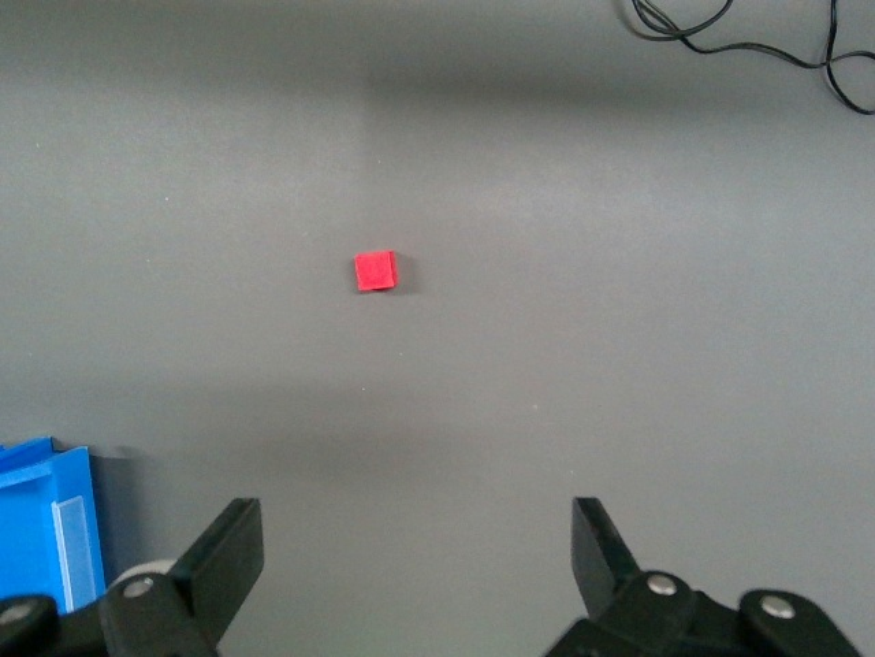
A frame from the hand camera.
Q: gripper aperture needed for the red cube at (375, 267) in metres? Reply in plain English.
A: To fit around the red cube at (375, 267), the fingers should spread 0.043 m.
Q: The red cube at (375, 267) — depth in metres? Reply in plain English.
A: Relative to the camera, the red cube at (375, 267) sits at a depth of 0.568 m.
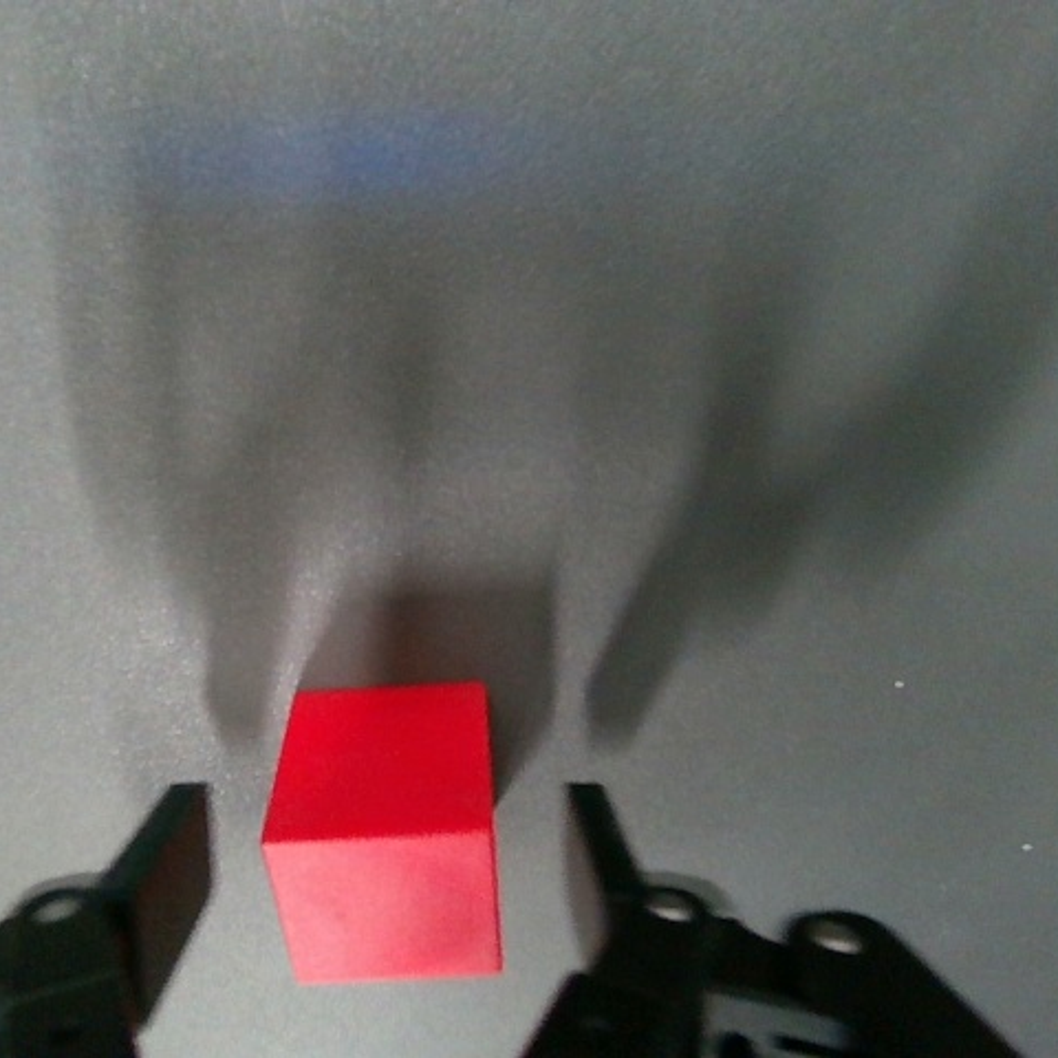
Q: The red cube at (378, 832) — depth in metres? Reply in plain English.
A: Relative to the camera, the red cube at (378, 832) sits at a depth of 0.124 m.
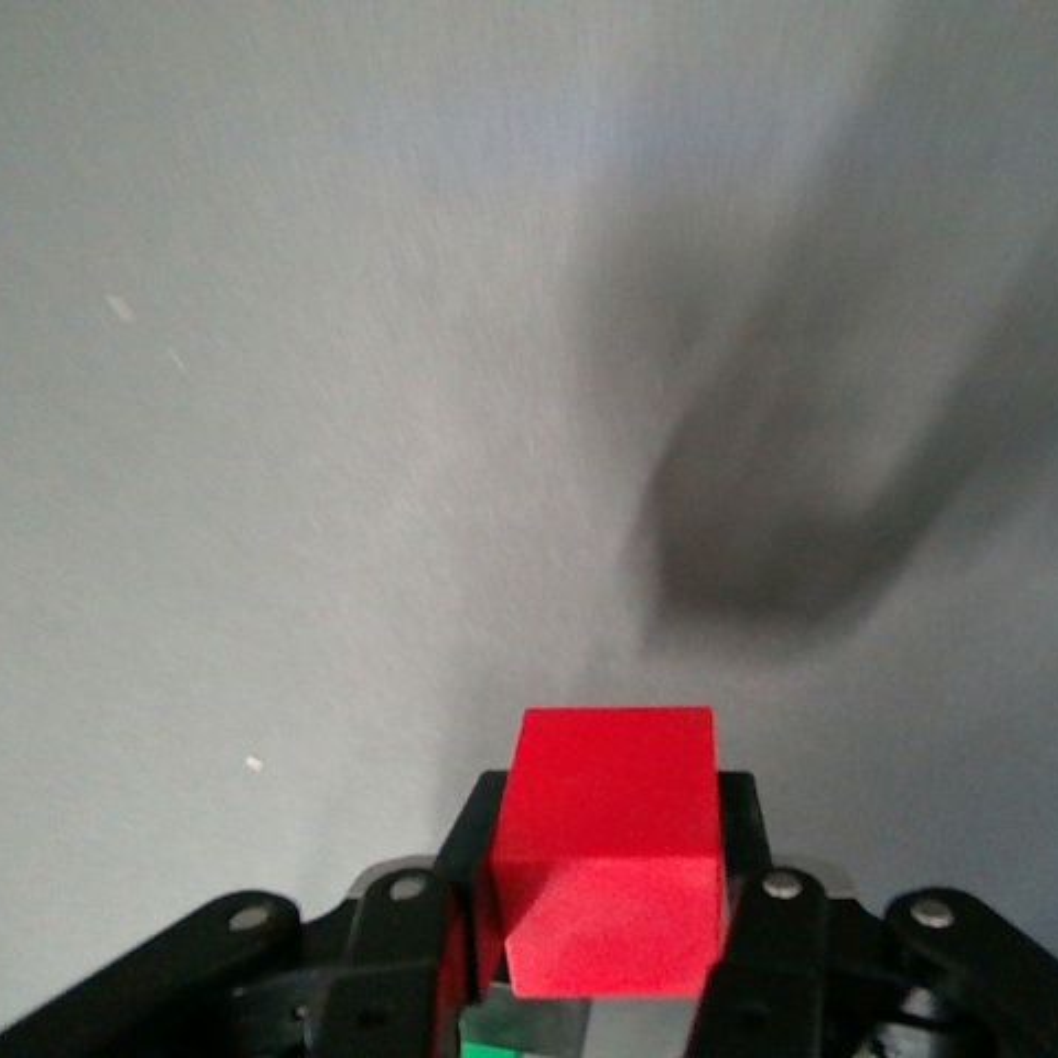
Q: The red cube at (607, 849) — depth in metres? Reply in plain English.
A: Relative to the camera, the red cube at (607, 849) sits at a depth of 0.125 m.
